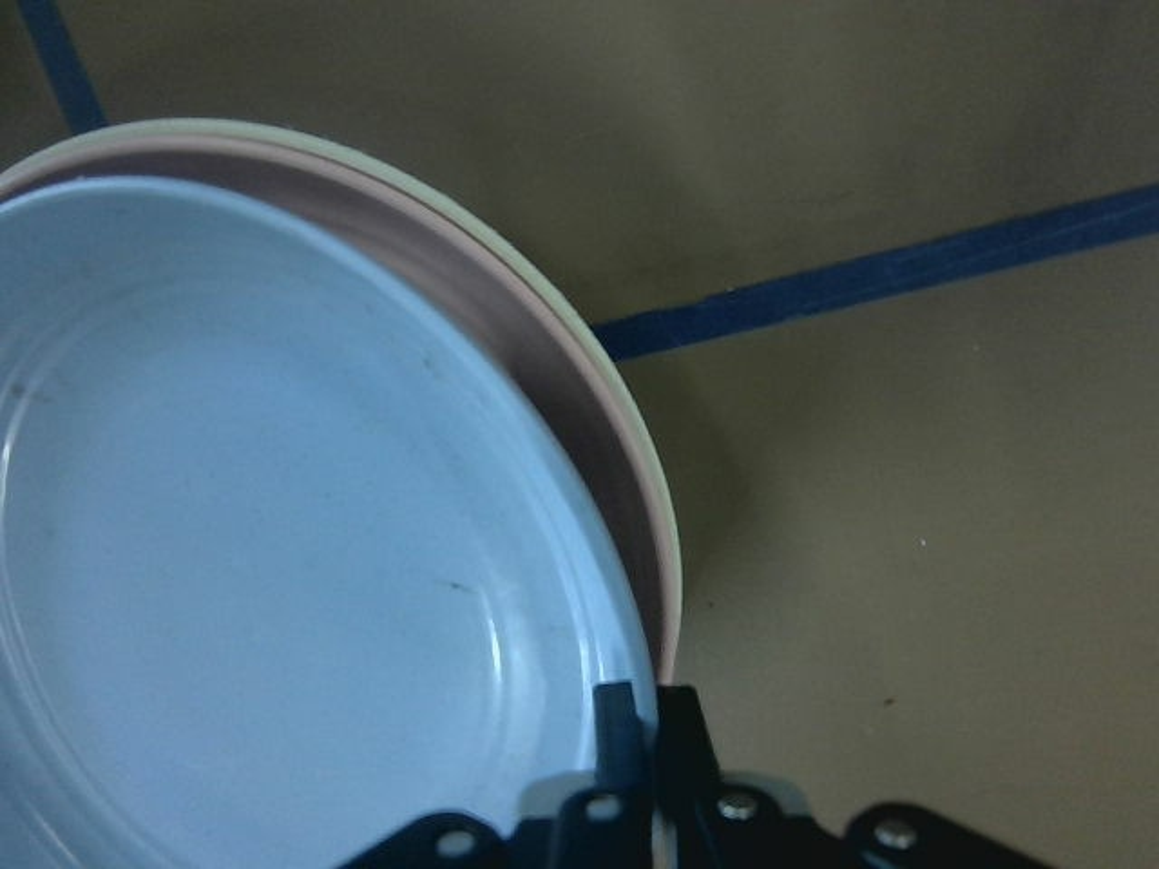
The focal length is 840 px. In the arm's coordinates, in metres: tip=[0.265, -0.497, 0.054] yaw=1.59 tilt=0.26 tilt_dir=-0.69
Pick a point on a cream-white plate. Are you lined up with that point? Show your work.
Cream-white plate: at (236, 127)
Where the gripper would land: (659, 661)
Offset right in the picture ≈ -0.081 m
Offset up in the picture ≈ 0.114 m
Picture right, in the arm's axes = (cos(yaw), sin(yaw)) = (cos(1.59), sin(1.59)) = (-0.019, 1.000)
Picture up, in the arm's axes = (-sin(yaw), cos(yaw)) = (-1.000, -0.019)
Move = offset right × picture right + offset up × picture up = -0.081 × (-0.019, 1.000) + 0.114 × (-1.000, -0.019) = (-0.112, -0.083) m
Target = tip + move = (0.265, -0.497) + (-0.112, -0.083) = (0.153, -0.580) m
Length of the move = √((-0.112)² + (-0.083)²) = 0.139 m
Lined up (within 0.02 m)? 0.139 ≥ 0.02, so no
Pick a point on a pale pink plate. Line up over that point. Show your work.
Pale pink plate: at (475, 256)
Where the gripper would land: (659, 661)
Offset right in the picture ≈ -0.035 m
Offset up in the picture ≈ 0.090 m
Picture right, in the arm's axes = (cos(yaw), sin(yaw)) = (cos(1.59), sin(1.59)) = (-0.019, 1.000)
Picture up, in the arm's axes = (-sin(yaw), cos(yaw)) = (-1.000, -0.019)
Move = offset right × picture right + offset up × picture up = -0.035 × (-0.019, 1.000) + 0.090 × (-1.000, -0.019) = (-0.089, -0.037) m
Target = tip + move = (0.265, -0.497) + (-0.089, -0.037) = (0.176, -0.534) m
Length of the move = √((-0.089)² + (-0.037)²) = 0.096 m
Lined up already (within 0.02 m)? 0.096 ≥ 0.02, so no
